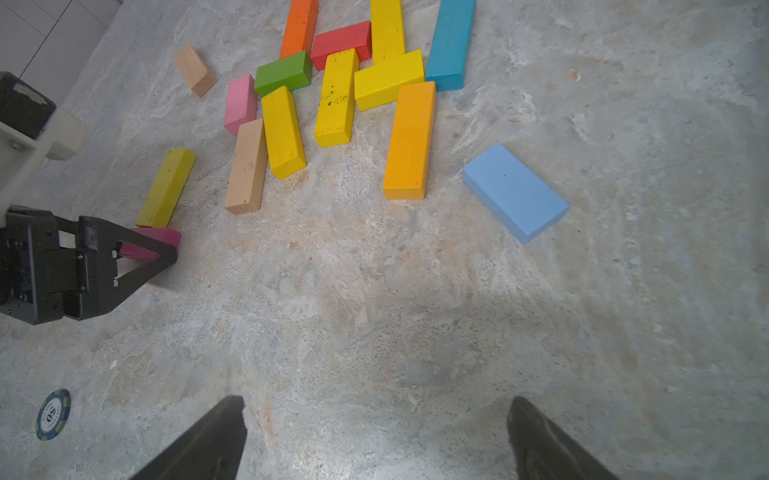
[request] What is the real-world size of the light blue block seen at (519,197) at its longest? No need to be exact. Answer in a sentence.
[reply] Tip to tip, the light blue block seen at (519,197) measures about 6 cm.
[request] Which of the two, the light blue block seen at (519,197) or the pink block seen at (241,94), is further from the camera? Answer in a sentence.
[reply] Of the light blue block seen at (519,197) and the pink block seen at (241,94), the more distant from the viewpoint is the pink block.
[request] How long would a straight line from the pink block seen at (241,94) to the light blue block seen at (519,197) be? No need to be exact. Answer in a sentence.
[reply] The Euclidean distance from the pink block seen at (241,94) to the light blue block seen at (519,197) measures 30 cm.
